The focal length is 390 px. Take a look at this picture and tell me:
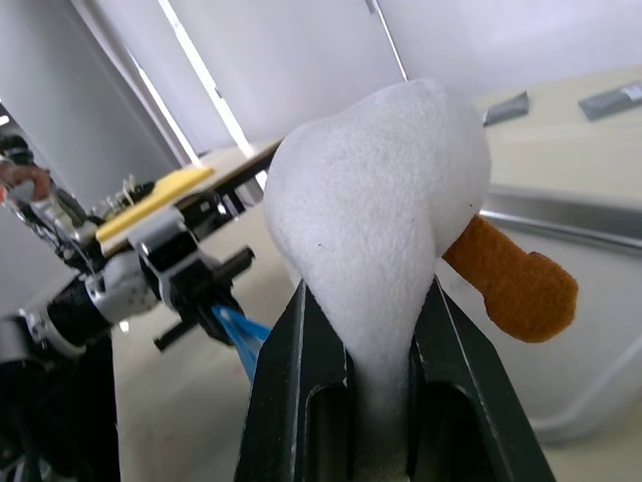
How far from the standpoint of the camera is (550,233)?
1.079 feet

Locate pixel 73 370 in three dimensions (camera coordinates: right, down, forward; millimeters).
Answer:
(-260, 139, 409)

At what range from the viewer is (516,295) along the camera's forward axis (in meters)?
0.079

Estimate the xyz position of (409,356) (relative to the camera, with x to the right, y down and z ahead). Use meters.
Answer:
(0.014, 0.018, 0.061)

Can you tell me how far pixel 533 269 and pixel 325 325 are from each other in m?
0.046

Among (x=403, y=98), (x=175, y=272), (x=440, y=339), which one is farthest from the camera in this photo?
(x=175, y=272)

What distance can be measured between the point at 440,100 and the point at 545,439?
18.6 cm

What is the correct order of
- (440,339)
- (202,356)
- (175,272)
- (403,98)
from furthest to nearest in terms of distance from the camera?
1. (202,356)
2. (175,272)
3. (403,98)
4. (440,339)

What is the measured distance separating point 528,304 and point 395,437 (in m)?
0.039

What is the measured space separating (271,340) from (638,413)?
20.2 cm

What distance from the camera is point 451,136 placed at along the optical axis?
0.245 feet

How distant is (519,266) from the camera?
8.0cm

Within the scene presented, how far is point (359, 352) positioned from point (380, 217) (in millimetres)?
22

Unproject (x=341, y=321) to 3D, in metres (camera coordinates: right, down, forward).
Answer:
(0.003, 0.013, 0.062)

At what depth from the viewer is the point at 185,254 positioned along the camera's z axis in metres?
0.339

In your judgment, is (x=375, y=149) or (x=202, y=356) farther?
(x=202, y=356)

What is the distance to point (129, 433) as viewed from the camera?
371mm

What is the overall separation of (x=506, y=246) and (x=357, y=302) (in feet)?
0.132

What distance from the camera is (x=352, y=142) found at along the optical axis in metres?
0.076

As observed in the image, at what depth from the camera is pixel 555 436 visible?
185 millimetres

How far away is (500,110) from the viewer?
0.631 meters

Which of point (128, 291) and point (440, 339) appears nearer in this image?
point (440, 339)

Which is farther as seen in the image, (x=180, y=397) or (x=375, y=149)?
(x=180, y=397)
